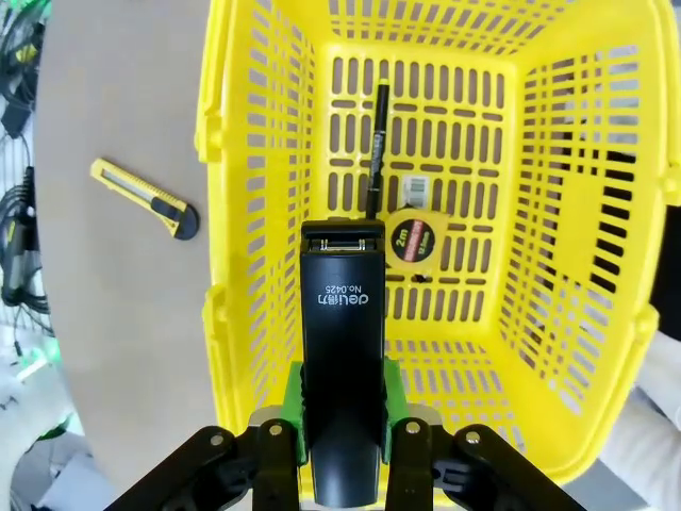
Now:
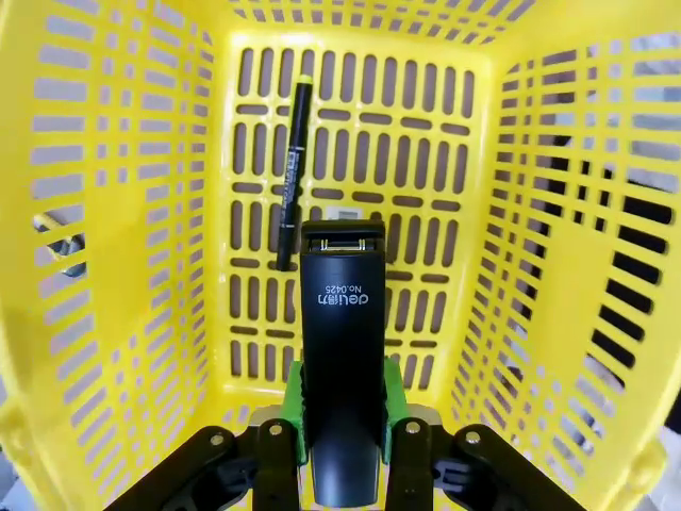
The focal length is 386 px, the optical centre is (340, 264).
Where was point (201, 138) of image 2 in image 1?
[309, 124]
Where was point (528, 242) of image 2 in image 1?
[549, 192]
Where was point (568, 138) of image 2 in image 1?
[571, 119]
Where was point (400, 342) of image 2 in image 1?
[458, 280]
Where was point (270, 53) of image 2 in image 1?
[355, 62]
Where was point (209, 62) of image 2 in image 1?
[312, 66]
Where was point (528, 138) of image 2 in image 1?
[544, 121]
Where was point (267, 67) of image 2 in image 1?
[353, 72]
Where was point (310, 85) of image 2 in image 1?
[387, 86]
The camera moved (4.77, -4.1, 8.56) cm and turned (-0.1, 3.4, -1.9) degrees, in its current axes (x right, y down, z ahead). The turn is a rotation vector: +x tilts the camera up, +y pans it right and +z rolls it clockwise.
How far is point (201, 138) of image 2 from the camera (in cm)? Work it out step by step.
Same point in image 1: (309, 124)
Lens distortion: too large to triangulate
Depth by eye: about 22.7 cm
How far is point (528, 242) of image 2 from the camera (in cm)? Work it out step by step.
Same point in image 1: (549, 192)
Lens distortion: too large to triangulate
Depth by eye: about 20.5 cm
